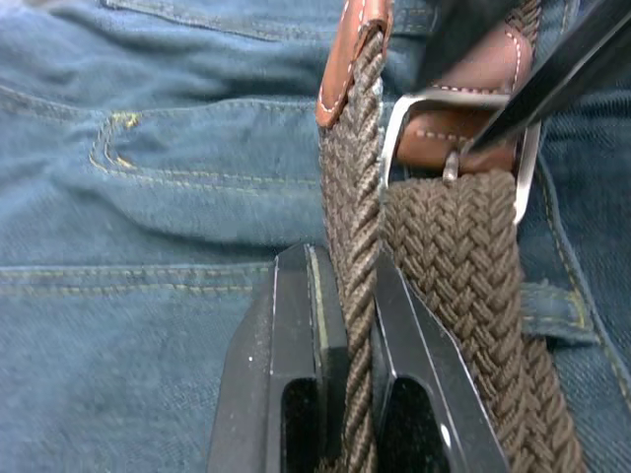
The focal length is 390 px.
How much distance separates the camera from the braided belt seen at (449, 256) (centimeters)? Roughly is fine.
Roughly 8 cm
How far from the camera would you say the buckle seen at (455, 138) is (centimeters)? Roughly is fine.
Roughly 11 cm
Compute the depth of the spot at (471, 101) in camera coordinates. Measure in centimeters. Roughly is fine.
Roughly 11 cm
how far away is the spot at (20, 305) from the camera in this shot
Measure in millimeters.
Roughly 131 mm
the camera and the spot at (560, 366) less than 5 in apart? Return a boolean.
True
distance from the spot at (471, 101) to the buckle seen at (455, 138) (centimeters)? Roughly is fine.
Roughly 1 cm
